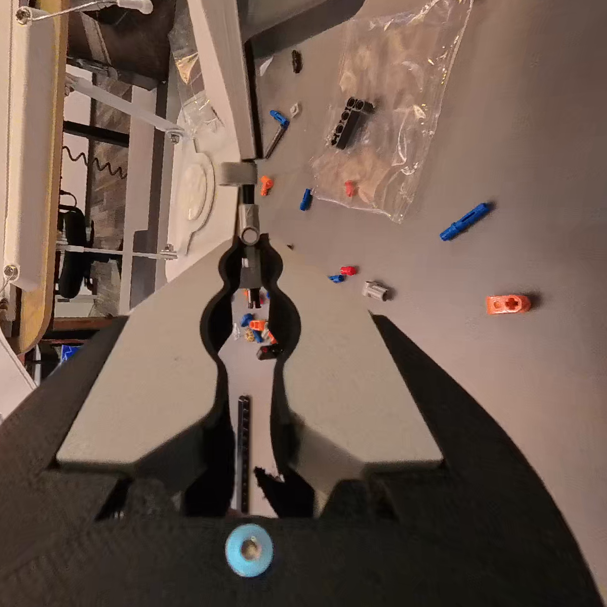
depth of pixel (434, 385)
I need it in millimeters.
~82 mm.

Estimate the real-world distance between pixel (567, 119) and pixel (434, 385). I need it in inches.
~6 in.

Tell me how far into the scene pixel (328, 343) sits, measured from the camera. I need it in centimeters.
~9 cm.

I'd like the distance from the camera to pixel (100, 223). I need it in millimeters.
~3394 mm.

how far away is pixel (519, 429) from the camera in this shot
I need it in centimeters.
~18 cm.

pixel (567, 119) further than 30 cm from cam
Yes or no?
No.

